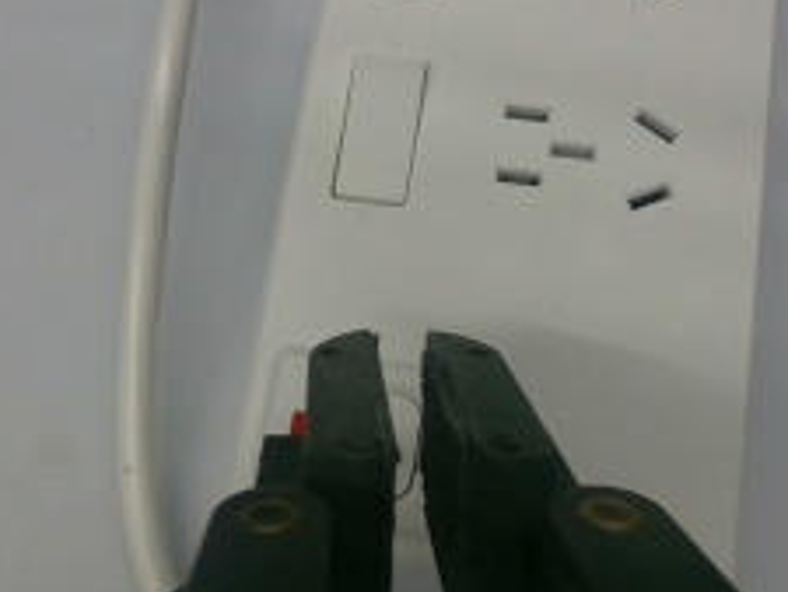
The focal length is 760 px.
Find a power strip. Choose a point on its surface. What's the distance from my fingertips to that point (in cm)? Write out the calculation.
Where the fingertips would meet: pixel (391, 394), depth ≈ 11.2 cm
Power strip: pixel (520, 204), depth ≈ 13.6 cm
Ahead = object depth − fingertip depth = 13.6 − 11.2 = 2.4 cm
Right of the fingertips ≈ 2.5 cm
Down from the fingertips ≈ -3.2 cm
Total distance = √(ahead² + right² + down²) = √(2.4² + 2.5² + (-3.2)²) = 4.7 cm
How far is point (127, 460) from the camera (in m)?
0.144
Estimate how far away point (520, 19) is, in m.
0.144
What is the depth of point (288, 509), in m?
0.070
